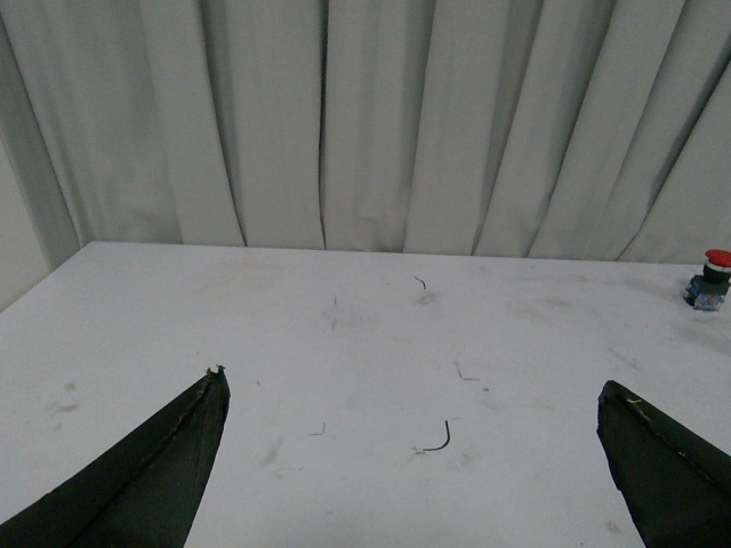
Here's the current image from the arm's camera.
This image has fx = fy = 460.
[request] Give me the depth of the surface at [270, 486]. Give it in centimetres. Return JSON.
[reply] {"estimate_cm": 35.8}
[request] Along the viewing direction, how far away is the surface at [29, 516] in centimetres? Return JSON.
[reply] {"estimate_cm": 6.1}
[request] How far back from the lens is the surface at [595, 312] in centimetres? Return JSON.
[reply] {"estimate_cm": 59.0}
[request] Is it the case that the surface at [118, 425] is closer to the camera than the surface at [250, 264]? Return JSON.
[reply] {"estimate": true}
